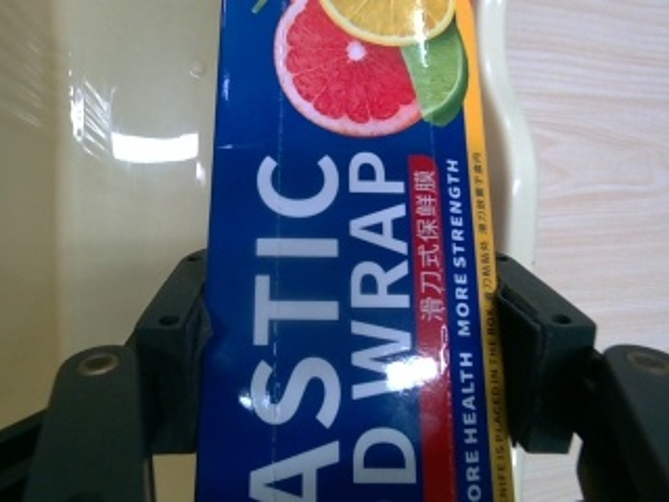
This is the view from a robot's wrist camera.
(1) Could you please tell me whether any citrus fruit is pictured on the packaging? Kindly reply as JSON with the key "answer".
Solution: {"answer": "yes"}
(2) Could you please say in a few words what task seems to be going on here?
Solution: Gripping a box of plastic wrap
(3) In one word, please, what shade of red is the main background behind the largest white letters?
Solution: Blue
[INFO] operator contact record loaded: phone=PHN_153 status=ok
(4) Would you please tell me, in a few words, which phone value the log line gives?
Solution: The phone value is PHN_153
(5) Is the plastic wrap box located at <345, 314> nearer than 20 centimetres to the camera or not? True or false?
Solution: true
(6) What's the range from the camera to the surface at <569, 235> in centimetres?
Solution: 32.5
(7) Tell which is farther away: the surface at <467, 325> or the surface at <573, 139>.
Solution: surface at <573, 139>
